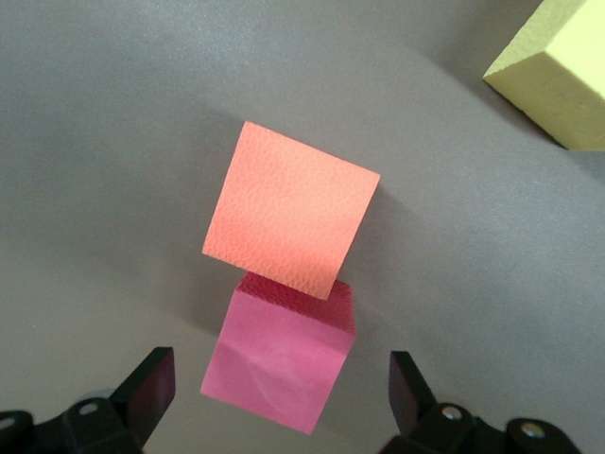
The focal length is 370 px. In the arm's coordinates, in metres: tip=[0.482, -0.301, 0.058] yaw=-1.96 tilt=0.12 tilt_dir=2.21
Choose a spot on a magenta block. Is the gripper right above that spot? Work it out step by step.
Magenta block: at (279, 363)
Spot straight below the gripper: (284, 360)
Gap right in the picture ~ -0.002 m
Gap up in the picture ~ -0.002 m
Picture right, in the arm's axes = (cos(yaw), sin(yaw)) = (cos(-1.96), sin(-1.96)) = (-0.379, -0.925)
Picture up, in the arm's axes = (-sin(yaw), cos(yaw)) = (0.925, -0.379)
Move = gap right * picture right + gap up * picture up = -0.002 * (-0.379, -0.925) + (-0.002) * (0.925, -0.379) = (-0.001, 0.003) m
New position = tip + move = (0.482, -0.301) + (-0.001, 0.003) = (0.481, -0.298) m
Distance to move = sqrt((-0.001)**2 + 0.003**2) = 0.003 m
Lined up (within 0.02 m)? 0.003 < 0.02, so yes
